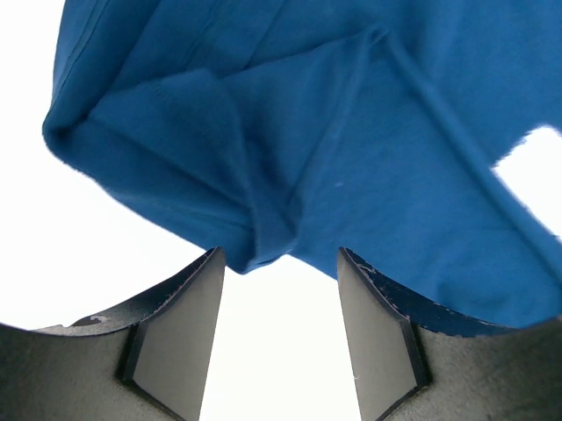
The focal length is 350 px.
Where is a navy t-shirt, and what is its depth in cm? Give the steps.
Position in the image: (264, 132)
Edges: (66, 163), (495, 163)
Size in pixels = 495 - 66 = 429 px
Actual size: about 24.2 cm
Distance = focal length * actual size / size in pixels = 350 * 24.2 / 429 = 19.7 cm
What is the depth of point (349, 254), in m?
0.13
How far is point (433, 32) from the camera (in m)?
0.18
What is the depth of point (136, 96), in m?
0.16
